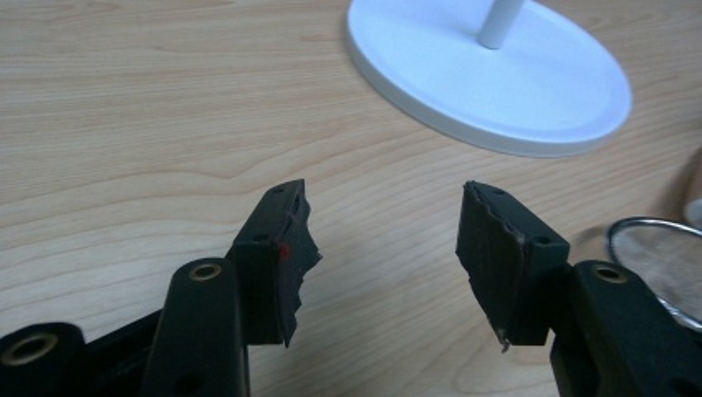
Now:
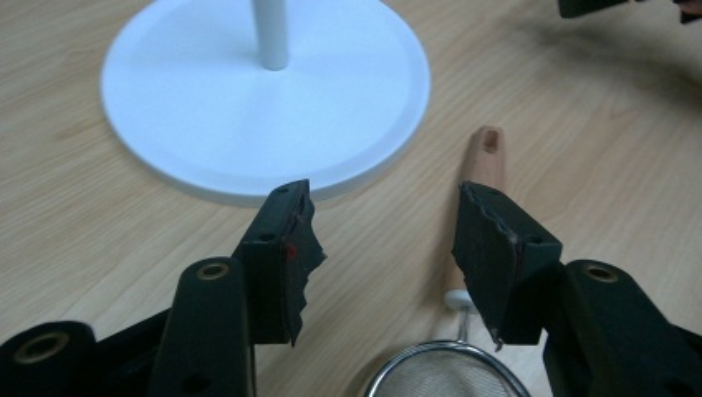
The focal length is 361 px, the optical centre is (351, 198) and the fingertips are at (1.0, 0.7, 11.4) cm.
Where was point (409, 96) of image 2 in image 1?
[607, 108]
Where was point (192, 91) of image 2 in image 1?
[417, 40]
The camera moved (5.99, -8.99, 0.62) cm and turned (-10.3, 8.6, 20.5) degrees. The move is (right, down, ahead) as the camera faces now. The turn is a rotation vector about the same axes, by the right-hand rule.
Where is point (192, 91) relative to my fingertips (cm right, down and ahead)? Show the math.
In image 1: (417, 40)
Lens distortion: small
With the camera's turn undone = (417, 40) rotated by (10.3, -8.6, -20.5) degrees = (290, -48)
Parallax in y = -48 - 91 = -139 px
Pixels from centre = -48 - 198 = -246 px
Depth = (focal length · move down - pixels from centre · move ahead) / parallax = (361 · (-8.99) - (-246) · 0.62) / (-139) = (-3245.39 - (-152.52)) / (-139) = -3092.87 / (-139) = 22.3 cm
Right of the camera = (x - centre x) · depth / focal length = (192 - 351) · 22.3 / 361 = -9.8 cm
Down from the camera = (y - centre y) · depth / focal length = (91 - 198) · 22.3 / 361 = -6.6 cm
Offset = (right, down, depth) - fingertips = (-9.8, -6.6, 22.3) - (1.0, 0.7, 11.4) = (-10.8, -7.3, 10.9) cm
Would closing now pinch that exact spot? no
